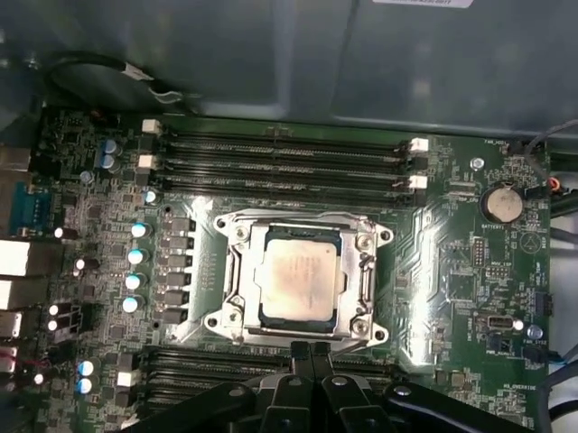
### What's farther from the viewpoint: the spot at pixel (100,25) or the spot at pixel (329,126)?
spot at pixel (329,126)

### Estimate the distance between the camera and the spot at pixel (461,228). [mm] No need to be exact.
206

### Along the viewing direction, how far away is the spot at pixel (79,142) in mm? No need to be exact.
211

